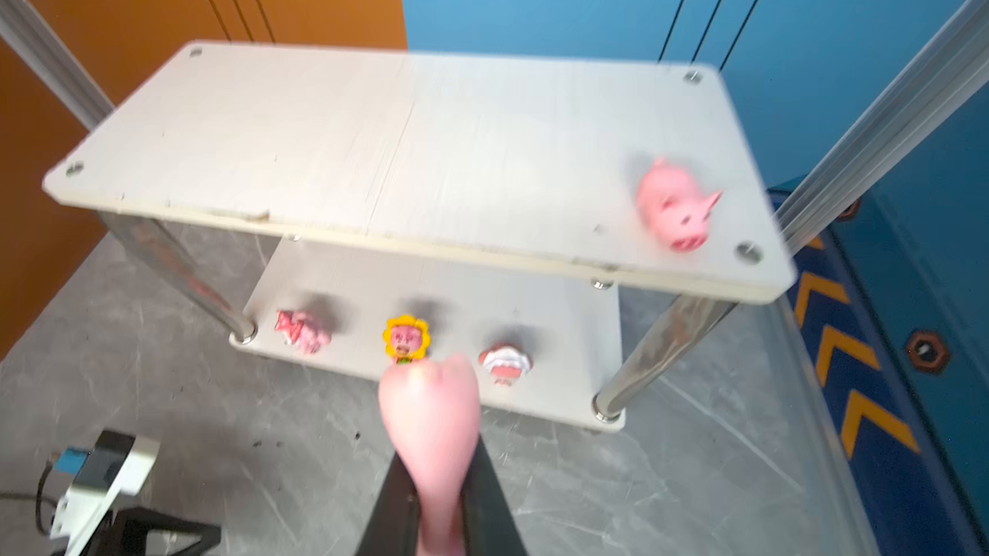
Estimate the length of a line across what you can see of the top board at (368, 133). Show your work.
True size ≈ 50.3 cm
Edge pixels: (128, 99), (764, 189)
Apparent size = √((764 - 128)² + (189 - 99)²) = 642 px
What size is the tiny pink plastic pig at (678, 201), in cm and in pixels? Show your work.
True size ≈ 3.6 cm
Edge pixels: (657, 237), (693, 178)
Apparent size = √((693 - 657)² + (237 - 178)²) = 69 px
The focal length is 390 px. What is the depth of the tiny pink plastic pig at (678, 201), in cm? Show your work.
Distance = focal length · true size / apparent size = 390 · 3.6 / 69 = 20.3 cm
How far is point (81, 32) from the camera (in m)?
0.61
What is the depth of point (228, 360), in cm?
56.7
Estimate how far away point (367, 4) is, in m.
0.49
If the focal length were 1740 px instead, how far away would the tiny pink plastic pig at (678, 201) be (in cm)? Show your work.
Distance = focal length · true size / apparent size = 1740 · 3.6 / 69 = 90.8 cm
